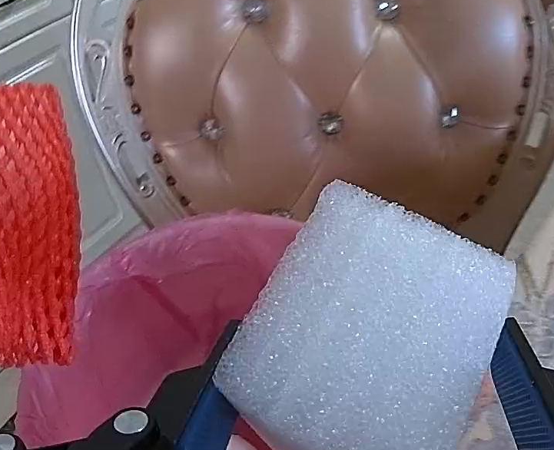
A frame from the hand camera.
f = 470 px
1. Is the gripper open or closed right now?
It is partly open, with its jaws held apart around a white foam piece.
2. In this picture, how far from the camera is pixel x=422, y=269? Measure in cm. A rough figure will do.
10 cm
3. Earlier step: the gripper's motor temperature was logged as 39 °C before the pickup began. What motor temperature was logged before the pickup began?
39 °C
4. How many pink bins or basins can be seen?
There is one pink bin or basin.
5. does pixel x=71, y=299 sit closer to the lens than pixel x=150, y=381 does
yep
6. What distance separates the white foam block at x=371, y=344 from the camera? Measure in cm. A rough figure will do.
9 cm
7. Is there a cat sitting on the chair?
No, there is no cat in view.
8. Going by depth from the camera, is pixel x=317, y=378 the nearer one relative to pixel x=144, y=41?
yep
